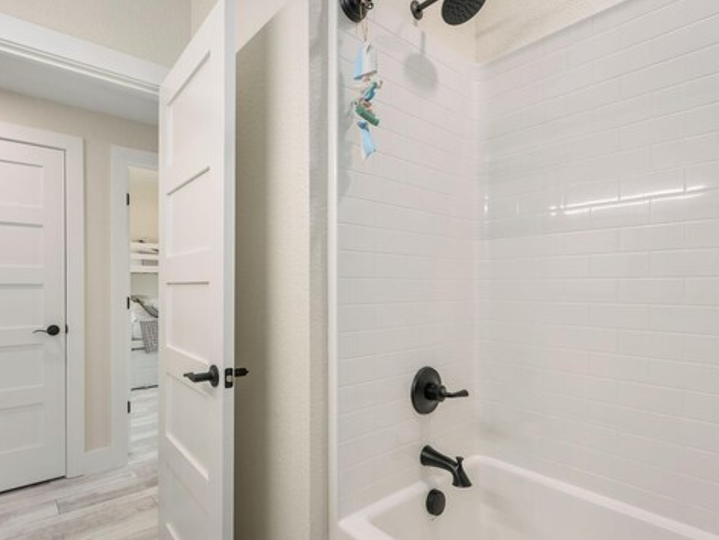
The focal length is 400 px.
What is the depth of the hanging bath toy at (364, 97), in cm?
105.7
